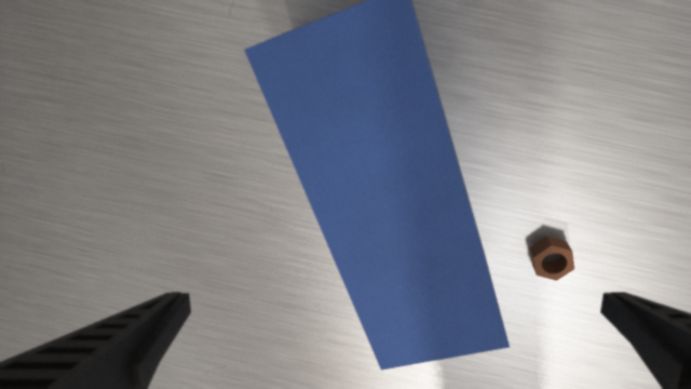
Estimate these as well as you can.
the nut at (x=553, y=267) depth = 8.2 inches
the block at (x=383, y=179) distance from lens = 5.6 inches
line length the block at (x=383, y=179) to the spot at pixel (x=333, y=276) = 3.9 inches
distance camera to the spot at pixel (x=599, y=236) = 8.0 inches
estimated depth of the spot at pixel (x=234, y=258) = 9.2 inches
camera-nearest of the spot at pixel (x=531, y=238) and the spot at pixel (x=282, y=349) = the spot at pixel (x=531, y=238)
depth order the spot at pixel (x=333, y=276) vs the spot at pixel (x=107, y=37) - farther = the spot at pixel (x=333, y=276)
